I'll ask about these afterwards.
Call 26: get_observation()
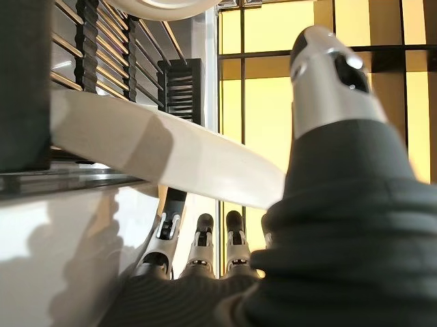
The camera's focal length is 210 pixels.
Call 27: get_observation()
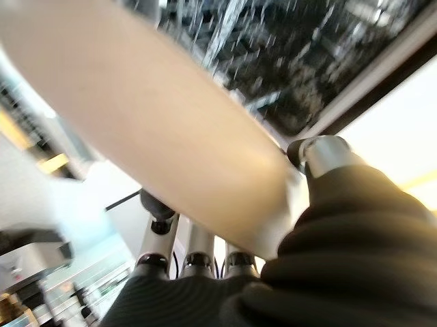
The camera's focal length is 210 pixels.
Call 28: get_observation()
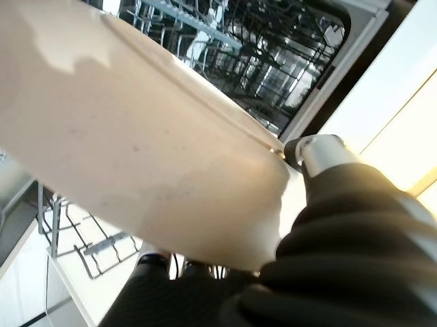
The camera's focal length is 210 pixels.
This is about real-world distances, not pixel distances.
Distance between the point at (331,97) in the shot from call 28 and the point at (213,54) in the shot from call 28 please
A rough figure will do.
9 inches

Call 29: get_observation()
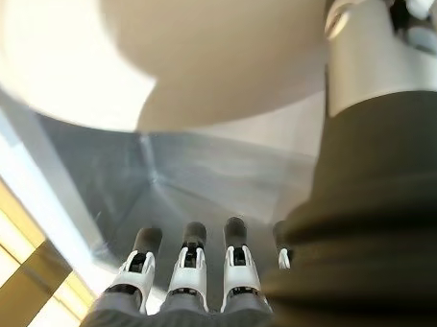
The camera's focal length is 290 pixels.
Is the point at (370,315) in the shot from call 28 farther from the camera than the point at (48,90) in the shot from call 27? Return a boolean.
False

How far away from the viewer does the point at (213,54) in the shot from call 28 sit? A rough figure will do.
16 inches

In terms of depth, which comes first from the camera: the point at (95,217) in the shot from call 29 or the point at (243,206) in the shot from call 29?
The point at (95,217) in the shot from call 29

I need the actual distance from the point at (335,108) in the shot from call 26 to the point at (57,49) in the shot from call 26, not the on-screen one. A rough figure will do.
9 inches

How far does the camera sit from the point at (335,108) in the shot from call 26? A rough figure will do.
2 inches

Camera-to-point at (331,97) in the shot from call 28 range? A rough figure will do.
11 inches

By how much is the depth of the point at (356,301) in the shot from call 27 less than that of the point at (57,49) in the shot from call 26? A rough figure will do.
6 inches

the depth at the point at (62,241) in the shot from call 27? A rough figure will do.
59 inches

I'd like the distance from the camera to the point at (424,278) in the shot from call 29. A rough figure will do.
2 inches

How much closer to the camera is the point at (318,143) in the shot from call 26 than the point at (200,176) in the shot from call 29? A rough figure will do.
24 inches

